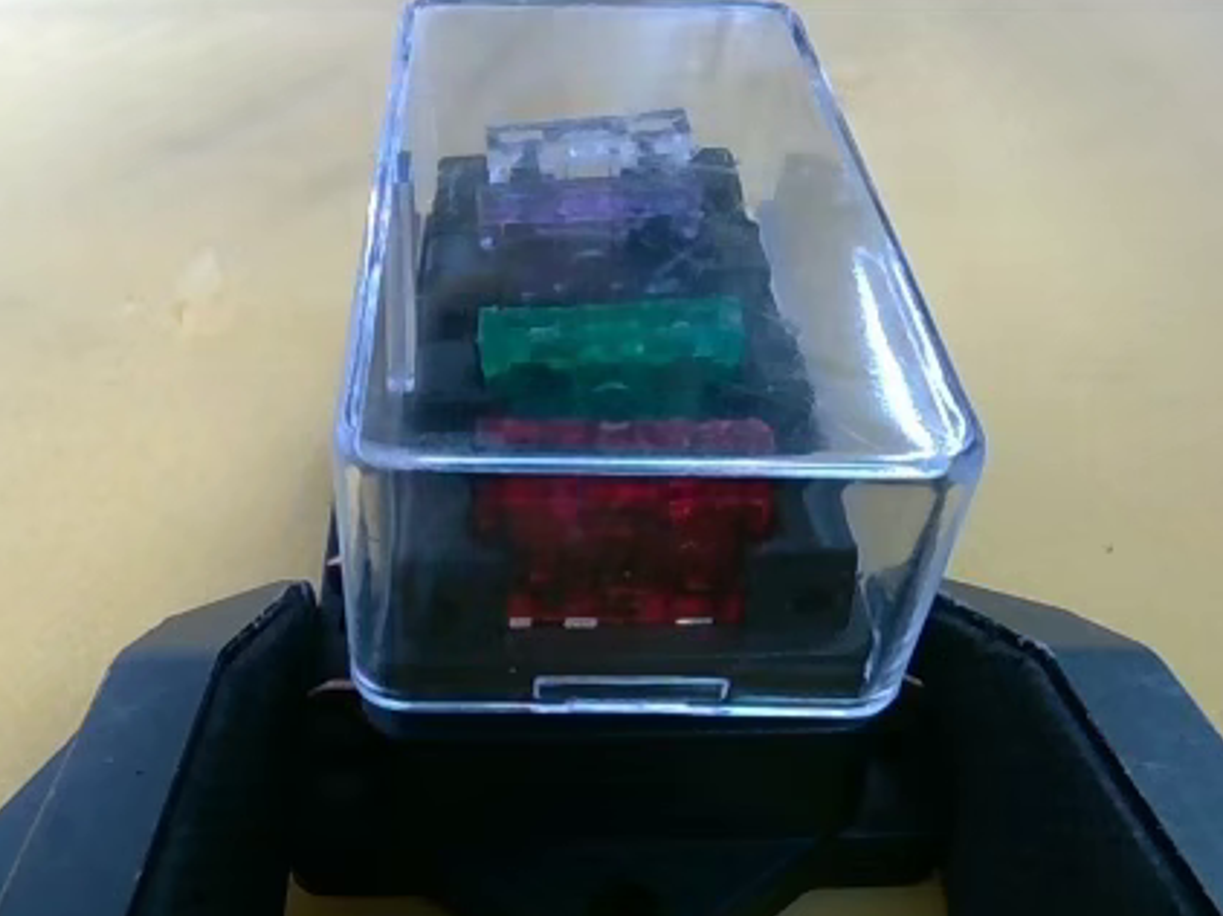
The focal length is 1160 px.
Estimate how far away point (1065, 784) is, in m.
0.07
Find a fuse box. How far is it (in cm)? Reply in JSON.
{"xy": [615, 673], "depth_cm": 7.9}
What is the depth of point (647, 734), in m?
0.08
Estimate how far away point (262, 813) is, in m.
0.08
